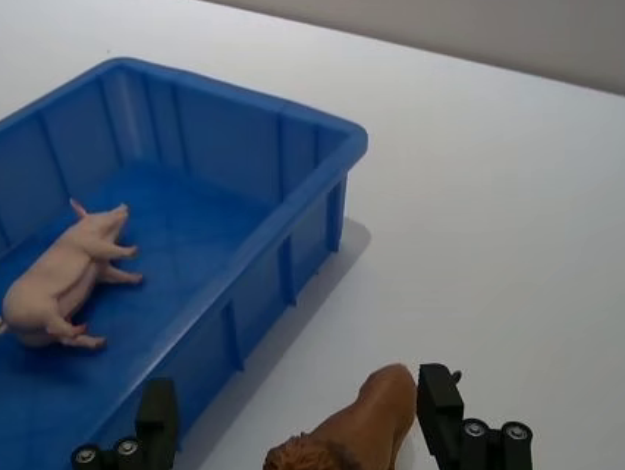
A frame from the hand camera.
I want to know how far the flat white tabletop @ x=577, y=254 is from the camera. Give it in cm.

About 33.9 cm

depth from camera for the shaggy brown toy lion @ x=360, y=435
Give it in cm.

About 19.8 cm

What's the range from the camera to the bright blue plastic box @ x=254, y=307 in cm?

About 26.5 cm

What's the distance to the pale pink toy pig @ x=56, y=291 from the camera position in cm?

About 27.2 cm

